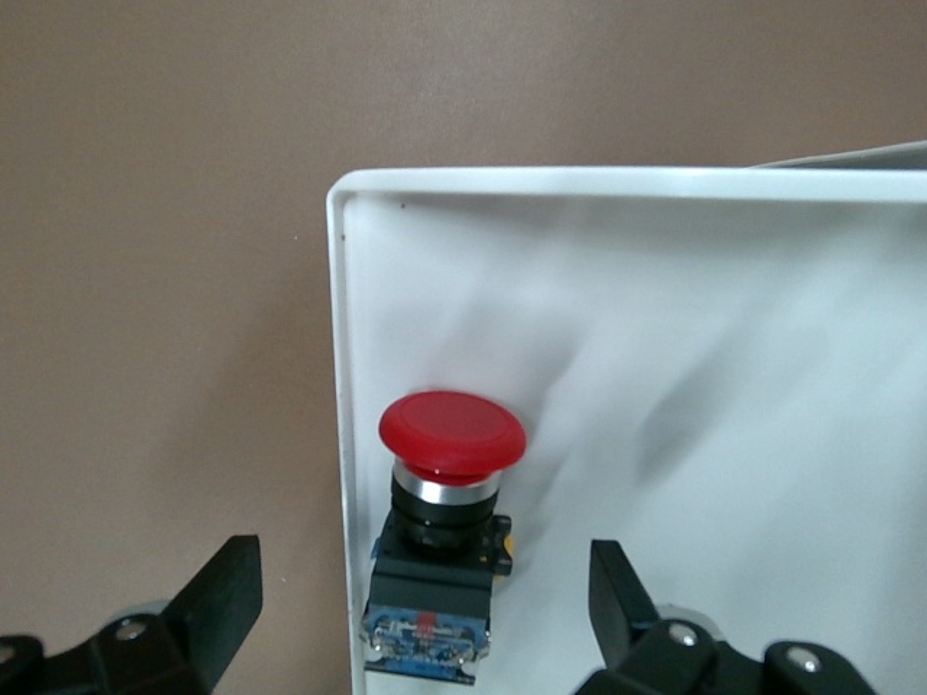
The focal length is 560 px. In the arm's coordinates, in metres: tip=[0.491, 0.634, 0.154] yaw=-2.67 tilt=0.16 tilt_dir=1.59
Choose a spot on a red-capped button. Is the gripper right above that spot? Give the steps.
Red-capped button: pixel (455, 437)
Where the gripper would land: (432, 543)
Error right in the image ≈ 0.007 m
Error up in the image ≈ 0.035 m
Image right, in the arm's axes = (cos(yaw), sin(yaw)) = (cos(-2.67), sin(-2.67)) = (-0.891, -0.454)
Image up, in the arm's axes = (-sin(yaw), cos(yaw)) = (0.454, -0.891)
Move = error right × image right + error up × image up = 0.007 × (-0.891, -0.454) + 0.035 × (0.454, -0.891) = (0.010, -0.034) m
Target = tip + move = (0.491, 0.634) + (0.010, -0.034) = (0.501, 0.600) m
Distance to move = √(0.010² + (-0.034)²) = 0.035 m
Lined up (within 0.02 m)? 0.035 ≥ 0.02, so no
